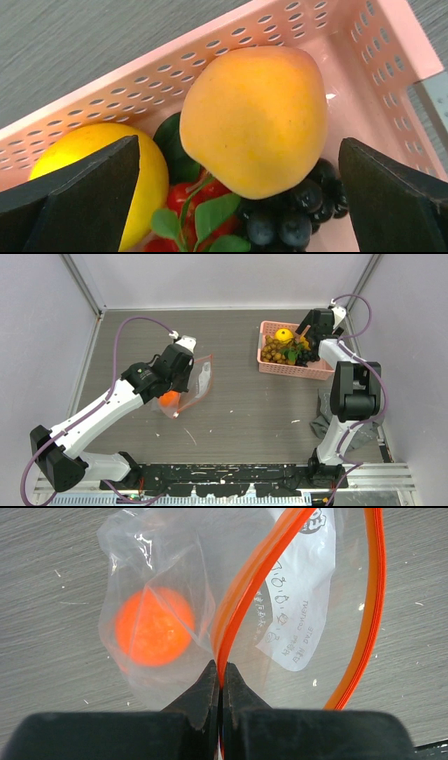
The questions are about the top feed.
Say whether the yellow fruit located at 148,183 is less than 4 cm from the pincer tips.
No.
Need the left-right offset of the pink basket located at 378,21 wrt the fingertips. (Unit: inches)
2.6 in to the right.
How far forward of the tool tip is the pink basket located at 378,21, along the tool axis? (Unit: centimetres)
4.9 cm.
